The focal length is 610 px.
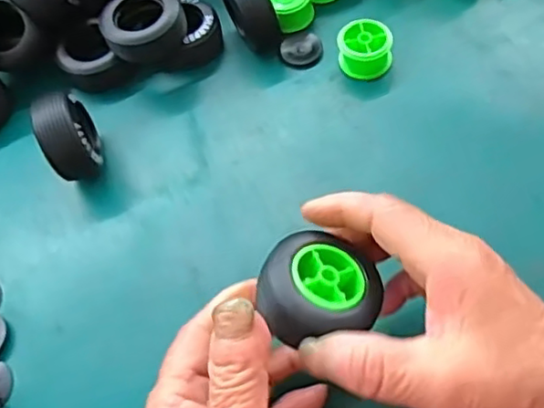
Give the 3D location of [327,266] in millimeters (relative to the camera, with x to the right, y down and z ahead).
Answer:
(23, 25, 250)

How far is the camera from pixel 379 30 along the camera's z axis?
37.2cm

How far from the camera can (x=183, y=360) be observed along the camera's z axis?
25.6cm

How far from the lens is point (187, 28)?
1.291ft

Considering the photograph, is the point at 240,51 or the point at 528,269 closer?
the point at 528,269

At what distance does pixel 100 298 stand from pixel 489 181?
0.718 ft

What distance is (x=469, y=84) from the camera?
14.48 inches

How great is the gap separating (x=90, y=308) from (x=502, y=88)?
0.266 metres

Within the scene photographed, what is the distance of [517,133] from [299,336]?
0.636 ft

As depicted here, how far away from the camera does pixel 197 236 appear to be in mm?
348

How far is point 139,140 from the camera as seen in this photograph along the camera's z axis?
38.8 centimetres

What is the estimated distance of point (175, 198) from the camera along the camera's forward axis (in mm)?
363

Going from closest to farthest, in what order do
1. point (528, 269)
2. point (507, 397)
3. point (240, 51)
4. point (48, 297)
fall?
point (507, 397) < point (528, 269) < point (48, 297) < point (240, 51)

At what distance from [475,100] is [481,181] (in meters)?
0.057

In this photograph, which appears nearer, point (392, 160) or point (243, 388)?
point (243, 388)

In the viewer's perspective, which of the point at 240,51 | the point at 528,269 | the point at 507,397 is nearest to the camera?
the point at 507,397

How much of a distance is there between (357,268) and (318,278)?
0.060 ft

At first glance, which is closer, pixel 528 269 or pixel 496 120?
pixel 528 269

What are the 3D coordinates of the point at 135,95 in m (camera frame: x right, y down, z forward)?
(-0.088, -0.072, 0.414)

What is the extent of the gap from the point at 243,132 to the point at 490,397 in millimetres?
222

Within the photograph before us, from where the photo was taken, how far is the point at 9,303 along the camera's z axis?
34.8cm

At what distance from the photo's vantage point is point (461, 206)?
0.328 meters

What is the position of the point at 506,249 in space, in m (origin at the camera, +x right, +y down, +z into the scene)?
(0.124, 0.024, 0.314)
